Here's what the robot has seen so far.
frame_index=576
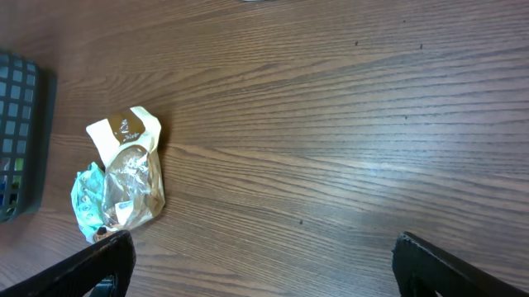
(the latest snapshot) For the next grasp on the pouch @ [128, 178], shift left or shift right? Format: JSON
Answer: {"result": "left"}
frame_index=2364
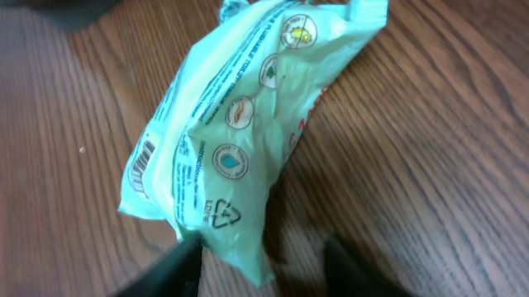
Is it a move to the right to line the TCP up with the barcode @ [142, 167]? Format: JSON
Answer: {"result": false}
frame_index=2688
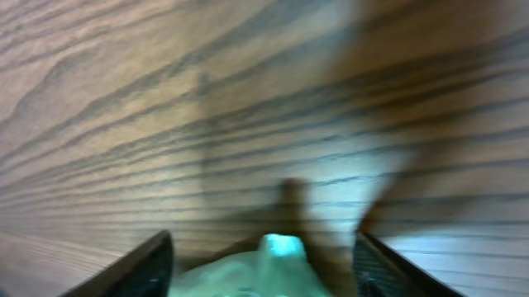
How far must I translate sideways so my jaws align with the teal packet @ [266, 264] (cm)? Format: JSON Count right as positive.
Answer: {"right_cm": 0.2}
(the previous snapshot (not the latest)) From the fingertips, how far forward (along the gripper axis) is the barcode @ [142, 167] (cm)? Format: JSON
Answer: {"result_cm": 1.2}
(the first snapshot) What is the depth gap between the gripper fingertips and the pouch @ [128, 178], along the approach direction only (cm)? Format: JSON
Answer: {"result_cm": 25.9}
